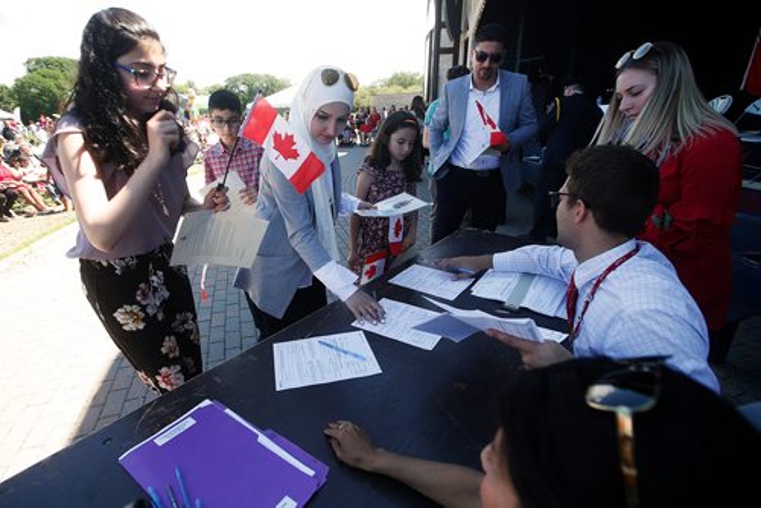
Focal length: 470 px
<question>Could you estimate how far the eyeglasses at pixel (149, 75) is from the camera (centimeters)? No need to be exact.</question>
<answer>About 101 cm</answer>
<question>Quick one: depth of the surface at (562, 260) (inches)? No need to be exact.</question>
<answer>About 52 in</answer>
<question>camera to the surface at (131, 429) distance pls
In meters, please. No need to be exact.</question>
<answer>About 0.81 m</answer>
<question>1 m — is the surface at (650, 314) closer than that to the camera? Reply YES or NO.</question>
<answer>YES</answer>
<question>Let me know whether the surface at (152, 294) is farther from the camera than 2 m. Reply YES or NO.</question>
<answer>NO</answer>
